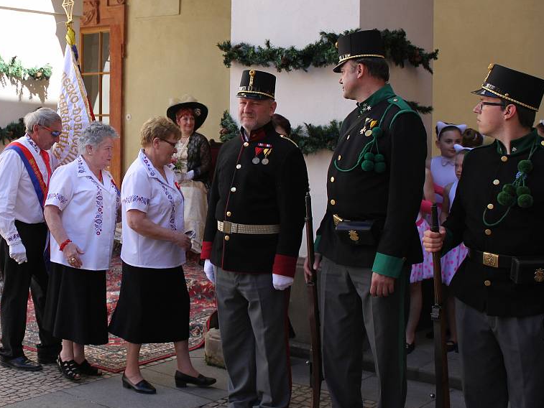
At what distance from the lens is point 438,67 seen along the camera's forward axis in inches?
331

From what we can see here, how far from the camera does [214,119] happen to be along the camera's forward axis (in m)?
10.4

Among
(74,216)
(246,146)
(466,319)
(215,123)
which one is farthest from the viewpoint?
(215,123)

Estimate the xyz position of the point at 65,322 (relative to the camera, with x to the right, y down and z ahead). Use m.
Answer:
(-1.30, 0.75, 4.83)

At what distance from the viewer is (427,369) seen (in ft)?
15.6

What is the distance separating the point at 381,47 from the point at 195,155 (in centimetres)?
476

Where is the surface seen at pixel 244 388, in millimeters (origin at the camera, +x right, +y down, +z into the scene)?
(-144, 975, 4048)

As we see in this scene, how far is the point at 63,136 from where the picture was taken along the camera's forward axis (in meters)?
6.23

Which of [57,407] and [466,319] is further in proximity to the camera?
[57,407]

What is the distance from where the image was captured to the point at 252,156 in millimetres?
3982

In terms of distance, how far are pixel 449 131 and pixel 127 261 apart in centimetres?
255

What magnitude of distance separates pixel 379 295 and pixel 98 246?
83.7 inches

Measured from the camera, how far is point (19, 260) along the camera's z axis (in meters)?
5.01

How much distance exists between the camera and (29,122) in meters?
5.29

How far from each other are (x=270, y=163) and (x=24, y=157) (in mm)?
2075

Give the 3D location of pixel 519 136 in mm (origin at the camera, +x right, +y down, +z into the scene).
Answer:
(995, -270, 3085)

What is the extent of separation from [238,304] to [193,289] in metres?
3.35

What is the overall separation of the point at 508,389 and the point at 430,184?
7.15 feet

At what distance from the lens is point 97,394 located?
15.1ft

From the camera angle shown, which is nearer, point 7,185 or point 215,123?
point 7,185

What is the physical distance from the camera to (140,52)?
11.3m

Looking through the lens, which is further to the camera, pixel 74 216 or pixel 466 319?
pixel 74 216

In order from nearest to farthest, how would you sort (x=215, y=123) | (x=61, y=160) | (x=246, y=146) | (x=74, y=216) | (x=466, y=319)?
(x=466, y=319)
(x=246, y=146)
(x=74, y=216)
(x=61, y=160)
(x=215, y=123)
